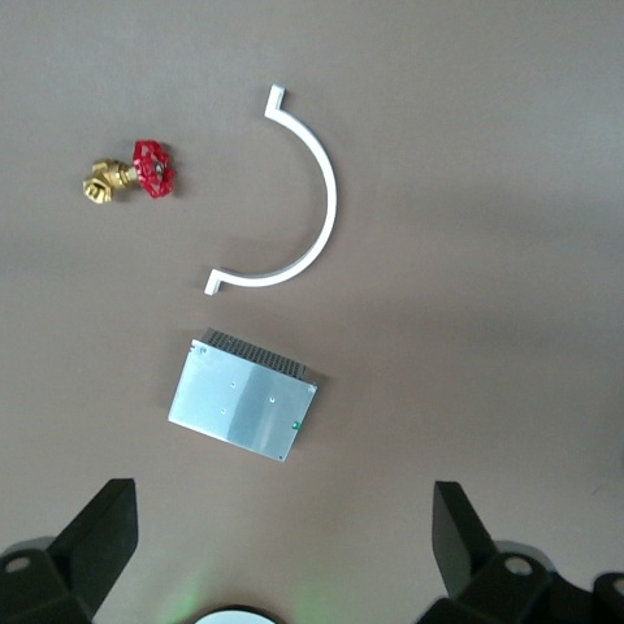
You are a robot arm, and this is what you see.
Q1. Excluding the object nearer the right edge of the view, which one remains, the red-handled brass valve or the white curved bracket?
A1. the red-handled brass valve

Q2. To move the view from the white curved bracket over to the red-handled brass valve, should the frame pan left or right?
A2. left

